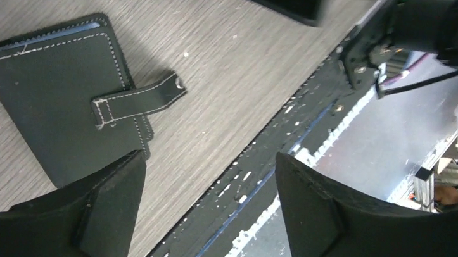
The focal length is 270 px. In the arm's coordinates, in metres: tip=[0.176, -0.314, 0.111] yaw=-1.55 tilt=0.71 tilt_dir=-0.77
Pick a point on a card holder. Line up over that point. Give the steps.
Card holder: pixel (56, 73)
Spot straight below the gripper: (148, 106)
Gap right in the picture ≈ -0.061 m
Gap up in the picture ≈ 0.038 m
Picture right, in the arm's axes = (cos(yaw), sin(yaw)) = (cos(-1.55), sin(-1.55)) = (0.021, -1.000)
Picture up, in the arm's axes = (-sin(yaw), cos(yaw)) = (1.000, 0.021)
Move = gap right · picture right + gap up · picture up = -0.061 · (0.021, -1.000) + 0.038 · (1.000, 0.021) = (0.037, 0.062) m
New position = tip + move = (0.176, -0.314) + (0.037, 0.062) = (0.213, -0.252) m
Length of the move = √(0.037² + 0.062²) = 0.072 m
Lined up before moving (within 0.02 m)? 0.072 ≥ 0.02, so no
